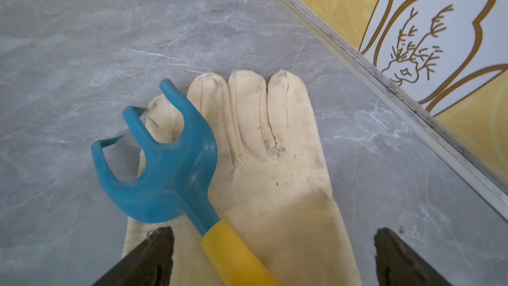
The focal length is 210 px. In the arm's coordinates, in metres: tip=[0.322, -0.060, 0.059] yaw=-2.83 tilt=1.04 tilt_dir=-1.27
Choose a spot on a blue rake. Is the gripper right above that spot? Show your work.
Blue rake: pixel (163, 169)
Spot straight below the gripper: (268, 246)
Error right in the picture ~ -0.063 m
Error up in the picture ~ 0.035 m
Picture right, in the arm's axes = (cos(yaw), sin(yaw)) = (cos(-2.83), sin(-2.83)) = (-0.952, -0.307)
Picture up, in the arm's axes = (-sin(yaw), cos(yaw)) = (0.307, -0.952)
Move = error right * picture right + error up * picture up = -0.063 * (-0.952, -0.307) + 0.035 * (0.307, -0.952) = (0.071, -0.014) m
New position = tip + move = (0.322, -0.060) + (0.071, -0.014) = (0.393, -0.074) m
Distance to move = sqrt(0.071**2 + (-0.014)**2) = 0.072 m
Lined up (within 0.02 m)? 0.072 >= 0.02, so no
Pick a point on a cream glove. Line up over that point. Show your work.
Cream glove: pixel (274, 156)
Spot straight below the gripper: (268, 246)
Error right in the picture ~ 0.004 m
Error up in the picture ~ 0.053 m
Picture right, in the arm's axes = (cos(yaw), sin(yaw)) = (cos(-2.83), sin(-2.83)) = (-0.952, -0.307)
Picture up, in the arm's axes = (-sin(yaw), cos(yaw)) = (0.307, -0.952)
Move = error right * picture right + error up * picture up = 0.004 * (-0.952, -0.307) + 0.053 * (0.307, -0.952) = (0.012, -0.052) m
New position = tip + move = (0.322, -0.060) + (0.012, -0.052) = (0.334, -0.112) m
Distance to move = sqrt(0.012**2 + (-0.052)**2) = 0.053 m
Already lined up (within 0.02 m)? 0.053 >= 0.02, so no
